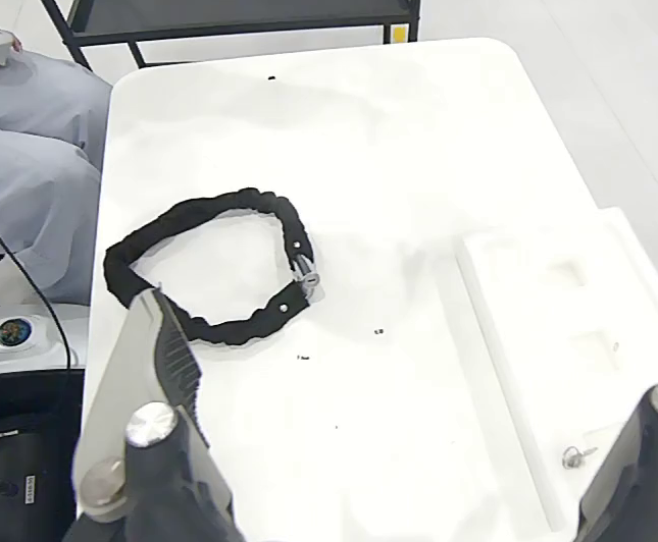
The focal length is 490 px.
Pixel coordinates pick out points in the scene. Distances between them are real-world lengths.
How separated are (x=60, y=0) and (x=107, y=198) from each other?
5.825ft

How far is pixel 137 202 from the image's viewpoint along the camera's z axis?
0.631 m

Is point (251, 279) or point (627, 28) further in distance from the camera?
point (627, 28)

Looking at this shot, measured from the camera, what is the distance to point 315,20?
1147 mm

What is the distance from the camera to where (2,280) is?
1.101 meters

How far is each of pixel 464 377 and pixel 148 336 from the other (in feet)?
1.411

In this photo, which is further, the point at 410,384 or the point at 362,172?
the point at 362,172

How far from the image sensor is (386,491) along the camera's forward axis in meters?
0.448

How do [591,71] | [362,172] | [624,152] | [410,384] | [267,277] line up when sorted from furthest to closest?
[591,71]
[624,152]
[362,172]
[267,277]
[410,384]

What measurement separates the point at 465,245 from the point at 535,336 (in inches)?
4.93

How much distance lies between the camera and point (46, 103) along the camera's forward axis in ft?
2.882

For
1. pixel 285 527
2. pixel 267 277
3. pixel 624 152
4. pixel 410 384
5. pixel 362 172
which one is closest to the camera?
pixel 285 527

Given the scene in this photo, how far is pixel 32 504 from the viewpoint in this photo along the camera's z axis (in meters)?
0.810

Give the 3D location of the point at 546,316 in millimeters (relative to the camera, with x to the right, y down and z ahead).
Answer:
(223, 48, 479)

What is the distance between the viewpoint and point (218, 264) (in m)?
0.581

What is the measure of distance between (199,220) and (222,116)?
0.178 metres

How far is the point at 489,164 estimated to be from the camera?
62.3 centimetres

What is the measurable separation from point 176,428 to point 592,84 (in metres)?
1.891

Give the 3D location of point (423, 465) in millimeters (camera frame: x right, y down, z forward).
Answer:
(86, 185, 455)

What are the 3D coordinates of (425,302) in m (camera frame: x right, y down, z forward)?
(0.104, 0.034, 0.537)

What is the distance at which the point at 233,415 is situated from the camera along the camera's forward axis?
1.633ft

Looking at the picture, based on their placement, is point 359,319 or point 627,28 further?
point 627,28

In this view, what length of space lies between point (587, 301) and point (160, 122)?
589 mm
